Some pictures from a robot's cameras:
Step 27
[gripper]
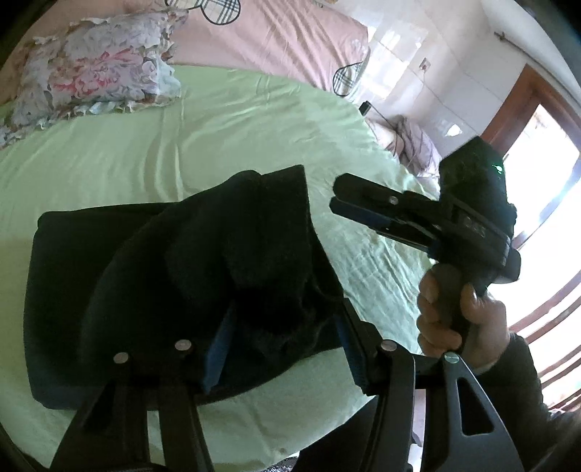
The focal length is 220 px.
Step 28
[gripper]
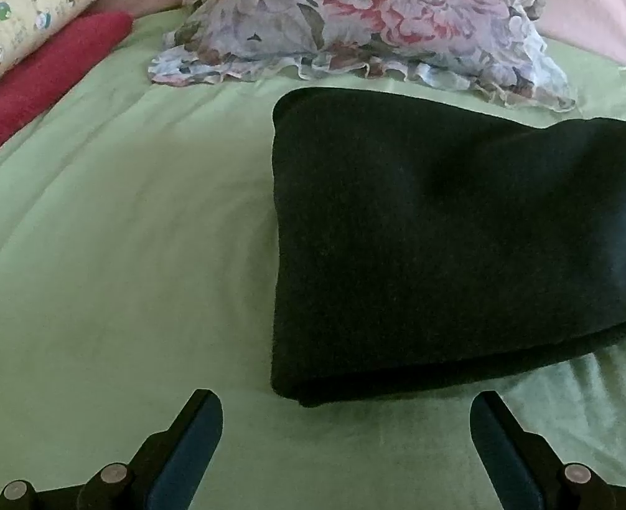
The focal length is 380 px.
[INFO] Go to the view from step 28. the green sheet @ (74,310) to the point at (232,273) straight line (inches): 3.5
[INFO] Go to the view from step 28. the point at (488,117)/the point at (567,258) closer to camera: point at (567,258)
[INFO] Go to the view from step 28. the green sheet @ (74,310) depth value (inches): 6.8
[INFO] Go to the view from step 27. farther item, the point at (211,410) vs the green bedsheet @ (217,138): green bedsheet @ (217,138)
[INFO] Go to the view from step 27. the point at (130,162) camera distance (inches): 9.4
